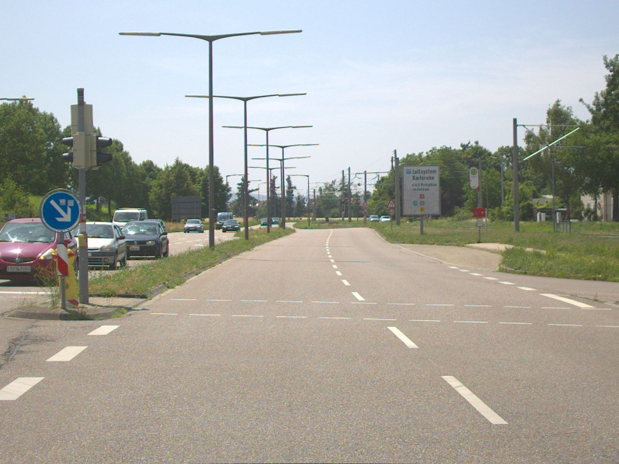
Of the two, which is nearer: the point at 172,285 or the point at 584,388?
the point at 584,388

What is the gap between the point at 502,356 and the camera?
14798mm

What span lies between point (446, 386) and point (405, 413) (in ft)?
5.36

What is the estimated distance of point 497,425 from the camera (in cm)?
994

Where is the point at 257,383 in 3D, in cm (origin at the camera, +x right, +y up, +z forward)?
(-48, -137, 1205)

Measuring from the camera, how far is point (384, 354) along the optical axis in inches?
580

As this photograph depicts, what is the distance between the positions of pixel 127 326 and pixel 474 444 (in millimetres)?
9757

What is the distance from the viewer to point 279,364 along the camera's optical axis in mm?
13758

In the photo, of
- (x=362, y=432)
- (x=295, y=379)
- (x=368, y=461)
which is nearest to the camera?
(x=368, y=461)

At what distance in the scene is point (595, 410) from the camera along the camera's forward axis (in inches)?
418

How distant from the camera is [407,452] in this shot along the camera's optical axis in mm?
8788

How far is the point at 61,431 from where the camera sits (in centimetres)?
946

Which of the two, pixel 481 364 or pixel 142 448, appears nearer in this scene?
pixel 142 448

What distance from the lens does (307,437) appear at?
927 cm

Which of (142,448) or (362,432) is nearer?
(142,448)

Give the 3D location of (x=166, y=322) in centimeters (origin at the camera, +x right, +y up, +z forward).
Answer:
(-206, -130, 1913)

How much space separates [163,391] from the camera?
11.5 m

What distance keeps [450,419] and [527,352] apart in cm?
547

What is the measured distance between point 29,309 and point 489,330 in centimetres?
760

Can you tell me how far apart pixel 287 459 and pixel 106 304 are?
1290 cm

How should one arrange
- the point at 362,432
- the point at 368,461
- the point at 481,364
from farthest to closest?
the point at 481,364 → the point at 362,432 → the point at 368,461

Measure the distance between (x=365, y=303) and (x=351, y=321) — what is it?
4.19 metres

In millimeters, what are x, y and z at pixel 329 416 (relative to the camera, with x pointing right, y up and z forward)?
(150, -1404, 10155)
